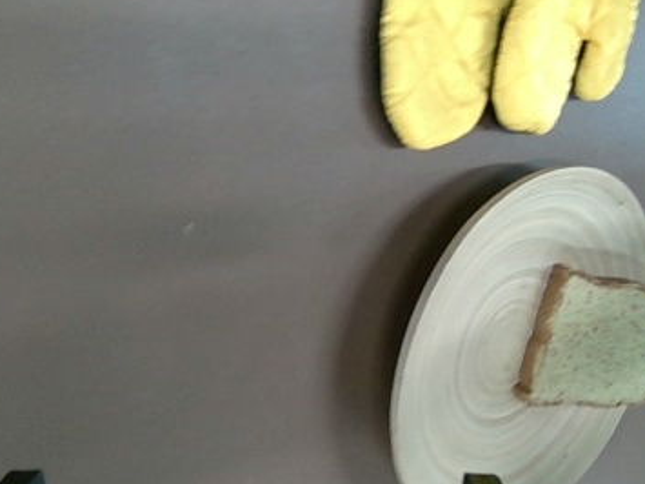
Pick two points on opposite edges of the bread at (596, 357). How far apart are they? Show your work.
True size ≈ 10.7 cm
Edges: (586, 403), (614, 278)
Size in pixels = √((614 − 586)² + (403 − 278)²) = 128 px
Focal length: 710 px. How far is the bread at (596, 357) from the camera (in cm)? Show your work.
Distance = focal length × true size / size in pixels = 710 × 10.7 / 128 = 59.4 cm
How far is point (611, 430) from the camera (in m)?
0.650
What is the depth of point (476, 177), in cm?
51.8
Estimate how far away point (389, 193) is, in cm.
47.5
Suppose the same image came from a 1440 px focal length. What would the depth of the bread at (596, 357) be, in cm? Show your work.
Distance = focal length × true size / size in pixels = 1440 × 10.7 / 128 = 120.4 cm
